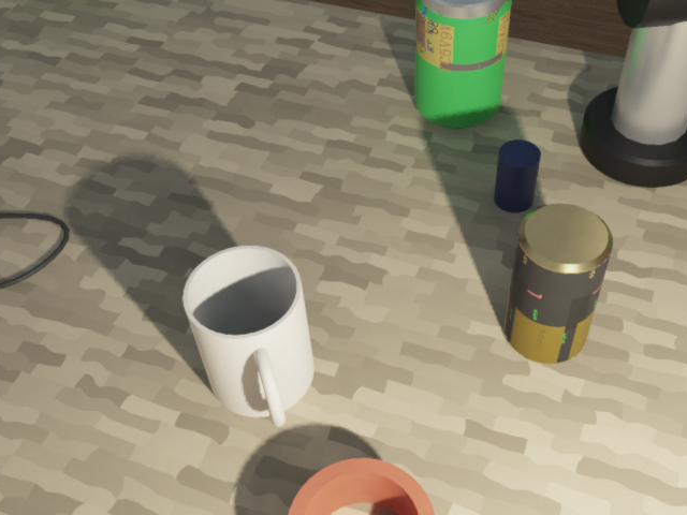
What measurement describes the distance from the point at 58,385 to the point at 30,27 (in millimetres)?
529

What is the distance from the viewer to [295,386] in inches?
25.00

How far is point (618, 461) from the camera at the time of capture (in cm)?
60.2

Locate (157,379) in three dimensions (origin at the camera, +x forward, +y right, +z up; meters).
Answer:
(0.672, -0.150, -0.098)

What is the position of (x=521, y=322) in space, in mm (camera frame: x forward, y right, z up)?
(634, 136, -50)

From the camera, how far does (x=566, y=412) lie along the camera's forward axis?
24.83 inches

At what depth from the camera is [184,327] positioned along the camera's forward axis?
27.72 inches

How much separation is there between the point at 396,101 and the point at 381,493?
44.9 cm

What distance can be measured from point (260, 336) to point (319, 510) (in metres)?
0.126

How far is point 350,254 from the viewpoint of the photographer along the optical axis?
746mm

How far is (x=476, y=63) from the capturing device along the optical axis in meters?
0.780

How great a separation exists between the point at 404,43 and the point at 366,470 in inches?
21.67

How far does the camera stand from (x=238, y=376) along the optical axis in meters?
0.600

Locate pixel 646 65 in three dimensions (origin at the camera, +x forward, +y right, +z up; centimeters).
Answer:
(71.0, 26.0, 16.4)

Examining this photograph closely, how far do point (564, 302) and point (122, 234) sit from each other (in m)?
0.411

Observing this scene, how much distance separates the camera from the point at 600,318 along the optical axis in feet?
2.247

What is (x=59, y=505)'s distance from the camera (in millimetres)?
607

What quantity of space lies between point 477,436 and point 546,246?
15.4cm
